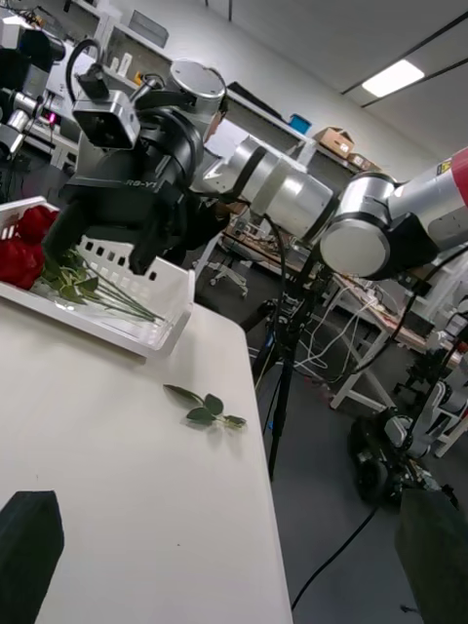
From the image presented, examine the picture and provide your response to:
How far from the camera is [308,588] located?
139.2 centimetres

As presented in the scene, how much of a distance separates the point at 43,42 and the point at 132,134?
187.4 centimetres

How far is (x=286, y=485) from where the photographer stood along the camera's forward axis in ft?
5.908

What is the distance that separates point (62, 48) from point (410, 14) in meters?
2.958

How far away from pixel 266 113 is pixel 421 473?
4480 millimetres

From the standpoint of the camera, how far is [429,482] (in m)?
2.068

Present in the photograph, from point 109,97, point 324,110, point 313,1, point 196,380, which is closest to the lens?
point 109,97

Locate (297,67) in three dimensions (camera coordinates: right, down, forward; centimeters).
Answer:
(85.0, -315.9, 488.6)

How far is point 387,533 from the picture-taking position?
6.121 ft

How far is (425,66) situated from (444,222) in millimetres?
4345

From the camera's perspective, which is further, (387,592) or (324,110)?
(324,110)

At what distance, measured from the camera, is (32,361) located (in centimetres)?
53.1

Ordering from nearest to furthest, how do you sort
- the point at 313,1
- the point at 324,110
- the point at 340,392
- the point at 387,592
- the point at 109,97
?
the point at 109,97 → the point at 387,592 → the point at 340,392 → the point at 313,1 → the point at 324,110

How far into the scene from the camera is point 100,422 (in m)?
0.494

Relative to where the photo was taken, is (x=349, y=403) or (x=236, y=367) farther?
(x=349, y=403)

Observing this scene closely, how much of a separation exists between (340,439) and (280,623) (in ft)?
7.267

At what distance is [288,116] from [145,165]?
538.0 cm

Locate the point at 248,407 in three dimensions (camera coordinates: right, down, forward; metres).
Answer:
(0.030, 0.177, 0.713)

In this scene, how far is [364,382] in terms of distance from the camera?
3.393 m

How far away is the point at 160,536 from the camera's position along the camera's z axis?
395 millimetres

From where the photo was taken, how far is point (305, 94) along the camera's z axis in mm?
4995

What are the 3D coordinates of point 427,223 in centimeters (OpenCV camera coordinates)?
(21.4, -9.7, 41.6)

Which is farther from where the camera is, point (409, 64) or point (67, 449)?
point (409, 64)
